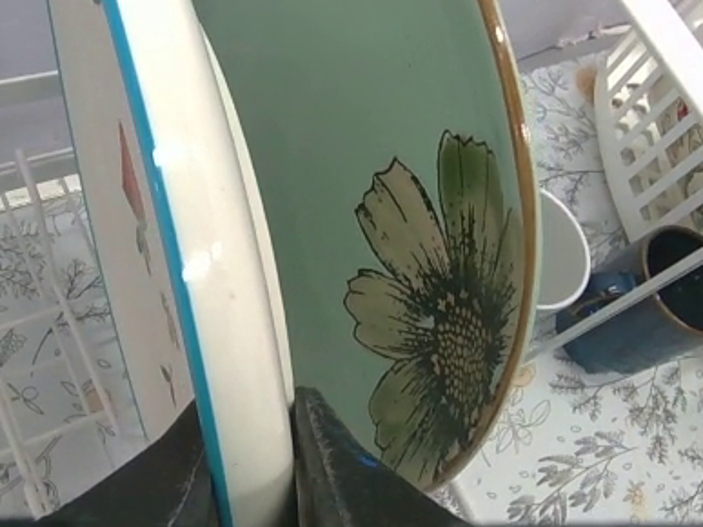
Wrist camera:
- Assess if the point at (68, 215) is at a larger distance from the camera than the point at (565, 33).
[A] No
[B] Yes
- [A]
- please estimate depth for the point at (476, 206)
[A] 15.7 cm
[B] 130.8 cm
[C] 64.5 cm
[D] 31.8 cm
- [A]
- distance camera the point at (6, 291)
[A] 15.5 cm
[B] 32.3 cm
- [B]
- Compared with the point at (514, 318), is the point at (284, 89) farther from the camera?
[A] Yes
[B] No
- [A]
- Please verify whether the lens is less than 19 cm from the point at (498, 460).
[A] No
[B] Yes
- [A]
